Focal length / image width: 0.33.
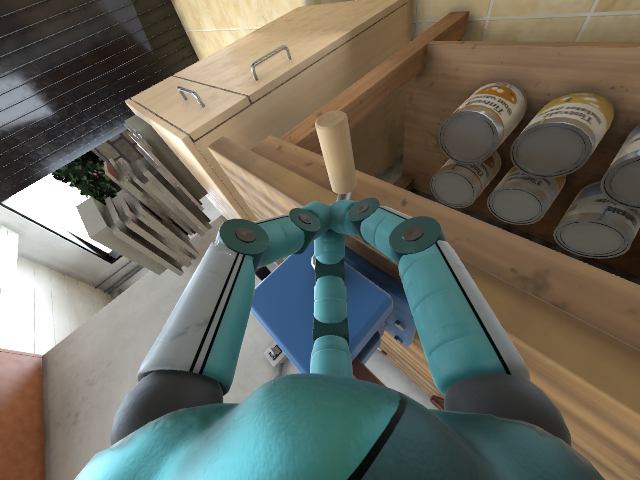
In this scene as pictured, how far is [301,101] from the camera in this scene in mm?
670

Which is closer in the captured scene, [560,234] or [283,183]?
[283,183]

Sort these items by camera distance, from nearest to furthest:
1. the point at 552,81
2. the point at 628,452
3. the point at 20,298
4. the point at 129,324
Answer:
the point at 628,452 → the point at 552,81 → the point at 129,324 → the point at 20,298

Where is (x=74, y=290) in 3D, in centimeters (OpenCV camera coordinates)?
(-240.8, 49.5, 229.7)

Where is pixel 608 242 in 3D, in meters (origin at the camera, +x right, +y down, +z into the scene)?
(0.643, 0.006, 0.522)

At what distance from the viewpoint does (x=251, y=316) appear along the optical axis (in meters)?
0.89

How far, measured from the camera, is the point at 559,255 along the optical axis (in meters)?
0.23

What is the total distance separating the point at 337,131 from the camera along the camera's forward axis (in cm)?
17.8

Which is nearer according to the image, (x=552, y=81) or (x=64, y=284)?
(x=552, y=81)

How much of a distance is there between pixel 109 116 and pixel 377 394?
9.285 ft

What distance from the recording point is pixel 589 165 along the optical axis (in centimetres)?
57.1

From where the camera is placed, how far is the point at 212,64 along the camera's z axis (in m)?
0.82

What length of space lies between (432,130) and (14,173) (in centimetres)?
286.5

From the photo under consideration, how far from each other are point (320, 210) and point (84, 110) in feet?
8.92

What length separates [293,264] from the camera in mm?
235

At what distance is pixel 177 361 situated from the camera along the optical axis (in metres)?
0.05

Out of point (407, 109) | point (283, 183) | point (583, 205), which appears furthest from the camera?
point (407, 109)

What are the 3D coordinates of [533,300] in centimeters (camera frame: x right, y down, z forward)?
(16.2, 4.6, 17.8)

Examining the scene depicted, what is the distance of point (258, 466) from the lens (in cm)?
2.3

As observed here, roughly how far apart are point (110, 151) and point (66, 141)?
316.2cm

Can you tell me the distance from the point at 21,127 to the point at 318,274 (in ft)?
8.98

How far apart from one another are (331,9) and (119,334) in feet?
5.08
